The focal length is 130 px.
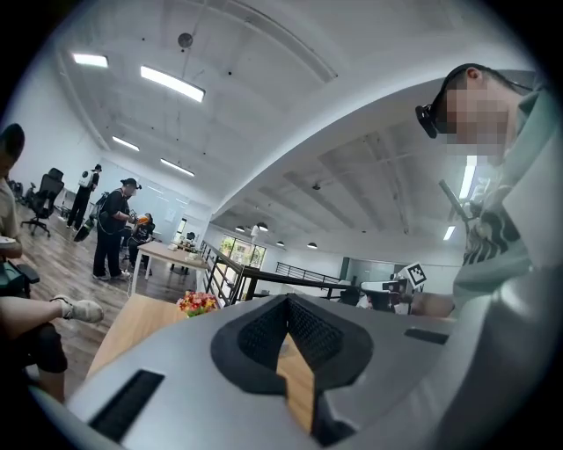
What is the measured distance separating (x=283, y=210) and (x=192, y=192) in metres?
3.915

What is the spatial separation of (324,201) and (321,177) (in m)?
1.294

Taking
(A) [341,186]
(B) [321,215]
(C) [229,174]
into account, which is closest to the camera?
(A) [341,186]

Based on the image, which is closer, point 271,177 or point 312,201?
point 271,177

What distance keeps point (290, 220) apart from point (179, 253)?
18.064 feet

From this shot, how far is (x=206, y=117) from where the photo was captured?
2262 millimetres

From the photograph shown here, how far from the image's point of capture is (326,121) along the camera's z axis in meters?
0.820

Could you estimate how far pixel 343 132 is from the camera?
79.0 cm

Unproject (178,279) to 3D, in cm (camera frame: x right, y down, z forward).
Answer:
(-235.1, 120.1, 241.0)

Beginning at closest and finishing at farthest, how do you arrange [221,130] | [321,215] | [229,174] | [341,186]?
[221,130] → [341,186] → [229,174] → [321,215]

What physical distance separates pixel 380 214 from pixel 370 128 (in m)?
4.471

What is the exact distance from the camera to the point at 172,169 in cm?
384.9

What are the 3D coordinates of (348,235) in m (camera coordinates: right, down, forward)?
(3.233, 0.400, 6.022)

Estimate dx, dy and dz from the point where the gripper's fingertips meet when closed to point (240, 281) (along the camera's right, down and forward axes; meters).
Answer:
(-0.386, 0.444, 1.006)

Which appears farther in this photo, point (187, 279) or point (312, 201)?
point (312, 201)

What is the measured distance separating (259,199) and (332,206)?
10.011ft

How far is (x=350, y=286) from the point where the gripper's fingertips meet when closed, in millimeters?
2696

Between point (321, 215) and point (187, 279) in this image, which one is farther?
point (321, 215)

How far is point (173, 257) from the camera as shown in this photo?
4.774 ft

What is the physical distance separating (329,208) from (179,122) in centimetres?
547.1

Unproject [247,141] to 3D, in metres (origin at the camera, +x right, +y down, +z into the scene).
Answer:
(-0.854, -2.100, 2.869)

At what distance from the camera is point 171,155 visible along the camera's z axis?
3742 millimetres

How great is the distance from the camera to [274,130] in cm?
239.1

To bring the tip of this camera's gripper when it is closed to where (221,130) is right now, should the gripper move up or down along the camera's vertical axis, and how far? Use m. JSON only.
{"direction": "up", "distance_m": 2.410}

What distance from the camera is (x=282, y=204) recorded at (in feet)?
17.327

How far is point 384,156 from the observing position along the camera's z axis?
6.081ft

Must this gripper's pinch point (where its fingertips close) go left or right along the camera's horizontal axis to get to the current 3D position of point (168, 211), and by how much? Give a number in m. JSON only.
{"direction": "left", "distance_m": 4.022}
